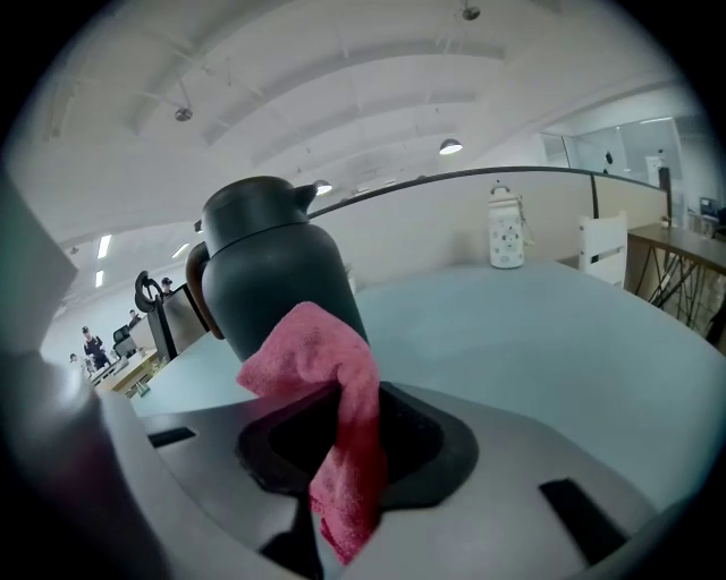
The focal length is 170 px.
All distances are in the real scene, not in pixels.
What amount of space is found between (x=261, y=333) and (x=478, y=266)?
1.548ft

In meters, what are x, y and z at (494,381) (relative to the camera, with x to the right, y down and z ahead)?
(0.125, 0.081, 0.127)

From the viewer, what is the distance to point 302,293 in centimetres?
11.6

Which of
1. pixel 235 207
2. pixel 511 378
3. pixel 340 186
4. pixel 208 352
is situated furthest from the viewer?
pixel 340 186

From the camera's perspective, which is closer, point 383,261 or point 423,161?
point 383,261

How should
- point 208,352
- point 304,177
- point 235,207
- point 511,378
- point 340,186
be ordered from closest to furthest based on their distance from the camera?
1. point 235,207
2. point 511,378
3. point 208,352
4. point 304,177
5. point 340,186

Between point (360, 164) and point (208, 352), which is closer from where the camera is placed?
point (208, 352)

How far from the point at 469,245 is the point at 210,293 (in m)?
0.556

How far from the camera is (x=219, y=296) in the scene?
0.100 m

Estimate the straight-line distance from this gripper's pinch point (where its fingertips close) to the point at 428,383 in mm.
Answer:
96

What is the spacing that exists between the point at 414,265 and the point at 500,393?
407 millimetres

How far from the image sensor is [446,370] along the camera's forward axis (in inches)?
6.36

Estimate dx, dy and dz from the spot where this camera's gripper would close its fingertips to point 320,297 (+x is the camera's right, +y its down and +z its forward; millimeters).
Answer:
(-24, -52, 19)

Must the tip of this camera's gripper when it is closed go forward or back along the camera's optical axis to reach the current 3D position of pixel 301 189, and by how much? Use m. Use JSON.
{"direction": "forward", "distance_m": 0.022}

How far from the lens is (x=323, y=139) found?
3254 millimetres

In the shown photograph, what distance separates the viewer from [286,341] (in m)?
0.099

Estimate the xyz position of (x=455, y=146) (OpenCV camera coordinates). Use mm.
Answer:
(1954, -3114, 2622)

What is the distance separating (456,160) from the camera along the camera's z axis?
4.031m

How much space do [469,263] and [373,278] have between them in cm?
27.8

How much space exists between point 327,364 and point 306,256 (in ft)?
0.242

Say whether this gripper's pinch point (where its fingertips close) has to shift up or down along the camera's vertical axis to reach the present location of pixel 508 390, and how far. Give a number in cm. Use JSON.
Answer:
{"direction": "down", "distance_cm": 3.2}

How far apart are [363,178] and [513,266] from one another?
6.469 metres

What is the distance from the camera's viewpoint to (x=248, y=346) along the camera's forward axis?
11.4 cm

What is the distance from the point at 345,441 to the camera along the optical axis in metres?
0.081

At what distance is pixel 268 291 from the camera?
4.15 inches

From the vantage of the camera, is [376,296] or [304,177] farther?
[304,177]

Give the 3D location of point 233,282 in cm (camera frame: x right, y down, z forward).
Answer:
(-8.6, -0.9, 9.8)
